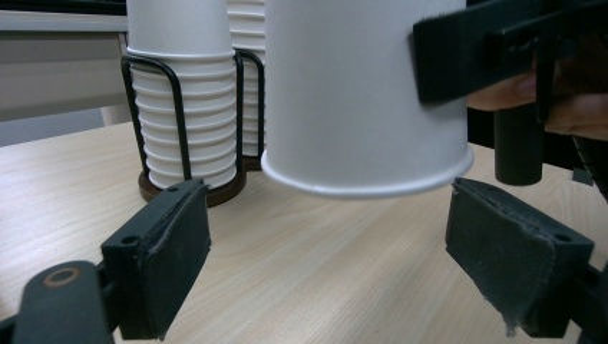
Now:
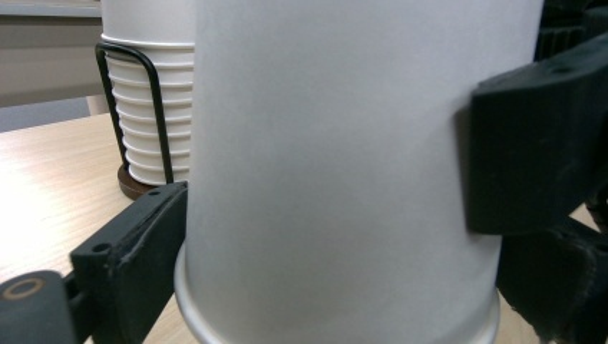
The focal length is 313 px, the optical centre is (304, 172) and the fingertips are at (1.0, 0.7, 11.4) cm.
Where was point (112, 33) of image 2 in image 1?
[137, 46]
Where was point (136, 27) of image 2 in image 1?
[161, 40]
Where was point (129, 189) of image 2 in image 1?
[149, 195]
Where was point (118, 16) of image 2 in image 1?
[143, 29]
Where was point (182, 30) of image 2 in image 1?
[205, 42]
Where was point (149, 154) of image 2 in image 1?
[170, 160]
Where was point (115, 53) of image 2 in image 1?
[140, 65]
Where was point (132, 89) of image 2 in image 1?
[155, 99]
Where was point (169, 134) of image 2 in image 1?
[190, 141]
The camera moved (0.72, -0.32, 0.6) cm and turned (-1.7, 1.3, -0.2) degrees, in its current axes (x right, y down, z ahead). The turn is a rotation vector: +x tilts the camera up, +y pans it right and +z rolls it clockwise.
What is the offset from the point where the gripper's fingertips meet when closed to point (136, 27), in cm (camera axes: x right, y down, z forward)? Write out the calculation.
Same point in image 1: (161, 40)
Lens distortion: small
Without the rotation = (161, 40) rotated by (1.7, -1.3, 0.2) degrees = (151, 27)
Shift in x = 151 − 136 = 15 px
Pixels from centre = 151 − 304 = -153 px
Depth = (focal length × move right − pixels from centre × move ahead) ÷ shift = (313 × 0.72 − (-153) × 0.6) ÷ 15 = (225.36 − (-91.8)) ÷ 15 = 317.16 ÷ 15 = 21.1 cm
Right of the camera = (x − centre x) × depth ÷ focal length = (136 − 304) × 21.1 ÷ 313 = -11.3 cm
Down from the camera = (y − centre y) × depth ÷ focal length = (27 − 172) × 21.1 ÷ 313 = -9.8 cm
Offset = (right, down, depth) − fingertips = (-11.3, -9.8, 21.1) − (1.0, 0.7, 11.4) = (-12.3, -10.5, 9.7) cm
Between the fingers? no
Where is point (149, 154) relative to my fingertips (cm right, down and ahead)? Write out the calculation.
Same point in image 1: (170, 160)
Lens distortion: small
Without the rotation = (170, 160) rotated by (1.7, -1.3, 0.2) degrees = (161, 150)
Shift in x = 161 − 149 = 12 px
Pixels from centre = 161 − 304 = -143 px
Depth = (focal length × move right − pixels from centre × move ahead) ÷ shift = (313 × 0.72 − (-143) × 0.6) ÷ 12 = (225.36 − (-85.8)) ÷ 12 = 311.16 ÷ 12 = 25.9 cm
Right of the camera = (x − centre x) × depth ÷ focal length = (149 − 304) × 25.9 ÷ 313 = -12.8 cm
Down from the camera = (y − centre y) × depth ÷ focal length = (154 − 172) × 25.9 ÷ 313 = -1.5 cm
Offset = (right, down, depth) − fingertips = (-12.8, -1.5, 25.9) − (1.0, 0.7, 11.4) = (-13.8, -2.2, 14.5) cm
Between the fingers? no
